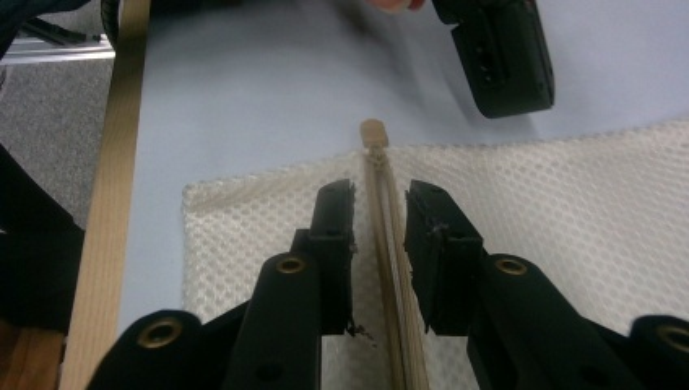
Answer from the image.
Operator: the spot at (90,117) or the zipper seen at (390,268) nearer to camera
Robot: the zipper seen at (390,268)
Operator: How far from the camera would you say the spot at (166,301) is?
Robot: 4.9 inches
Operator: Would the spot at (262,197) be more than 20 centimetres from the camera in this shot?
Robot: no
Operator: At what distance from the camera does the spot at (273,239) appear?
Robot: 5.1 inches
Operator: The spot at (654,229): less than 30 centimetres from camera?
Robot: yes
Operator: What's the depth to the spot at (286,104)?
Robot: 6.4 inches
